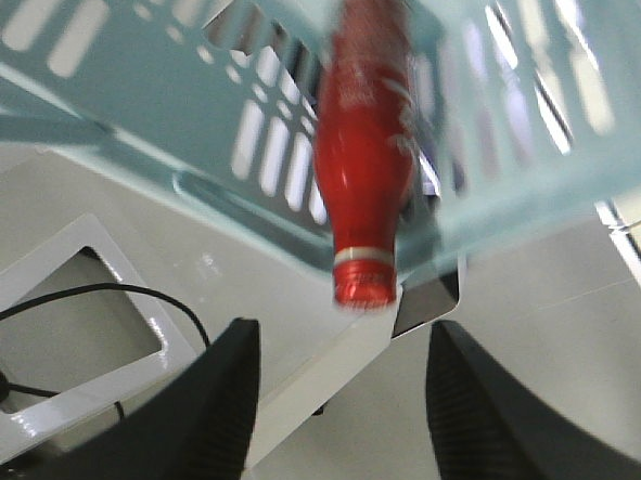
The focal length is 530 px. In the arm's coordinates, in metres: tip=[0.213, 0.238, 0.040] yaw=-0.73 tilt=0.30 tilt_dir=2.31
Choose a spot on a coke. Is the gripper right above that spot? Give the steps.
Coke: at (363, 166)
Going straight down, the gripper lands at: (439, 184)
Gap right in the picture ≈ -0.033 m
Gap up in the picture ≈ 0.012 m
Picture right, in the arm's axes = (cos(yaw), sin(yaw)) = (cos(-0.73), sin(-0.73)) = (0.745, -0.667)
Picture up, in the arm's axes = (-sin(yaw), cos(yaw)) = (0.667, 0.745)
Move = gap right × picture right + gap up × picture up = -0.033 × (0.745, -0.667) + 0.012 × (0.667, 0.745) = (-0.017, 0.031) m
Target = tip + move = (0.213, 0.238) + (-0.017, 0.031) = (0.196, 0.269) m
Distance to move = √((-0.017)² + 0.031²) = 0.035 m
Lined up (within 0.02 m)? 0.035 ≥ 0.02, so no
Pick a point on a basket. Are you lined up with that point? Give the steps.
Basket: at (163, 102)
Going straight down, the gripper lands at: (439, 184)
Gap right in the picture ≈ -0.131 m
Gap up in the picture ≈ 0.037 m
Picture right, in the arm's axes = (cos(yaw), sin(yaw)) = (cos(-0.73), sin(-0.73)) = (0.745, -0.667)
Picture up, in the arm's axes = (-sin(yaw), cos(yaw)) = (0.667, 0.745)
Move = gap right × picture right + gap up × picture up = -0.131 × (0.745, -0.667) + 0.037 × (0.667, 0.745) = (-0.073, 0.115) m
Target = tip + move = (0.213, 0.238) + (-0.073, 0.115) = (0.140, 0.353) m
Distance to move = √((-0.073)² + 0.115²) = 0.136 m
Lined up (within 0.02 m)? 0.136 ≥ 0.02, so no
